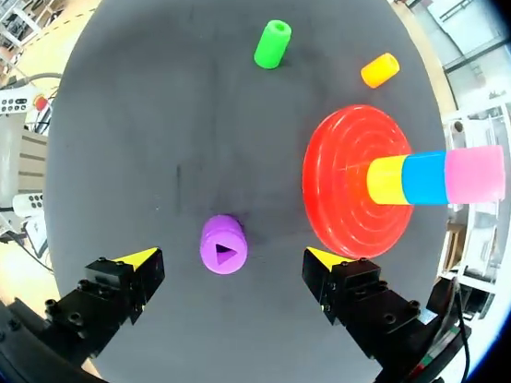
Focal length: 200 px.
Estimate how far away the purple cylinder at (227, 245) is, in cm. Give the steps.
Actual span ≈ 2.9 cm
Edges: (200, 245), (247, 245)
Span in pixels = 247 − 200 = 47 px
Distance from the camera = focal length × actual span ÷ span in pixels = 200 × 2.9 ÷ 47 = 12.3 cm
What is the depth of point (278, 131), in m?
0.18
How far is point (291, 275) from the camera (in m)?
0.17
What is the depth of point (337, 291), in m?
0.07
